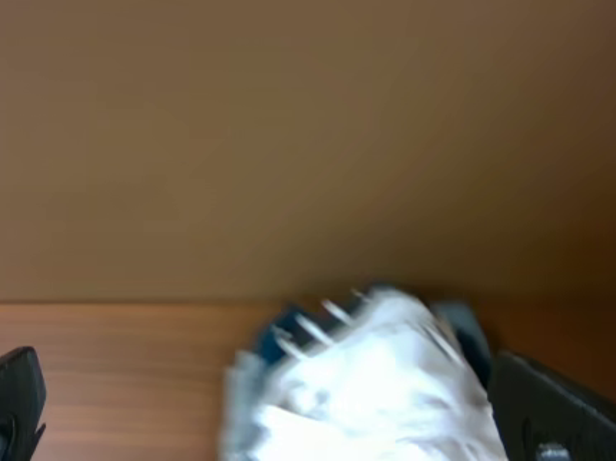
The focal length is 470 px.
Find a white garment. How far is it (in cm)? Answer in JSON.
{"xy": [374, 397], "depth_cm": 37.4}
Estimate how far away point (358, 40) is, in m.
0.328
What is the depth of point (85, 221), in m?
0.491
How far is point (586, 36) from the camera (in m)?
0.321
